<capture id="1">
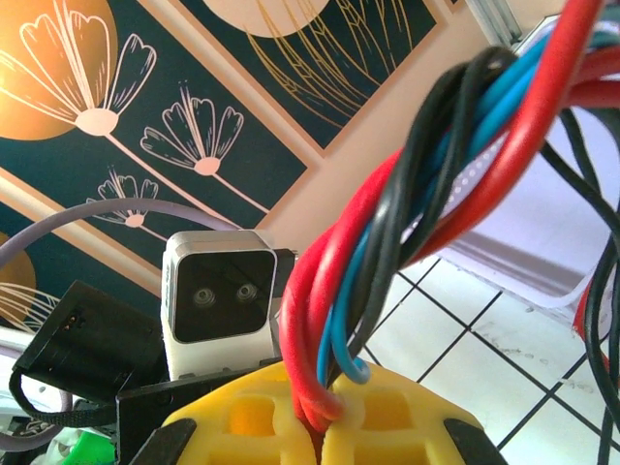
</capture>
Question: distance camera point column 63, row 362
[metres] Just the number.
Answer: 0.201

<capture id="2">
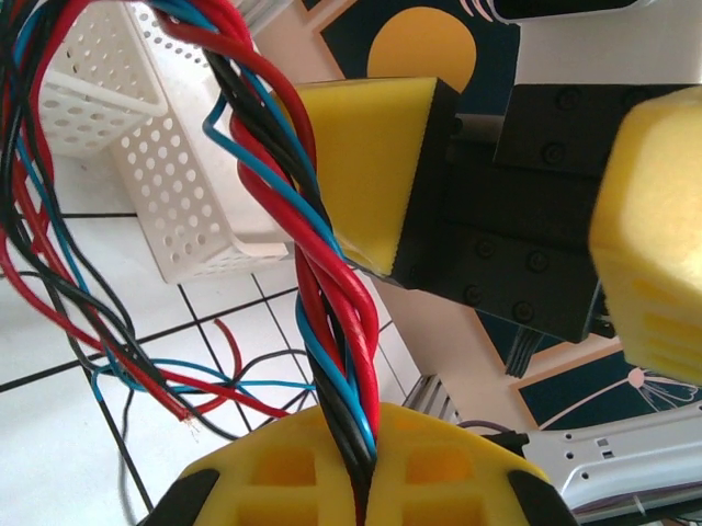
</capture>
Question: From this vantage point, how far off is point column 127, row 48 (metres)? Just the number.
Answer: 0.318

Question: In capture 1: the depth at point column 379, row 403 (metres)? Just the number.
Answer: 0.071

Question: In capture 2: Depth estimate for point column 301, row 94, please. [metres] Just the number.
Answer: 0.089

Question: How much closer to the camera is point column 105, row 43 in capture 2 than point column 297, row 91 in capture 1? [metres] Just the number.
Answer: 0.318

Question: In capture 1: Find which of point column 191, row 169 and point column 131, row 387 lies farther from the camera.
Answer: point column 191, row 169

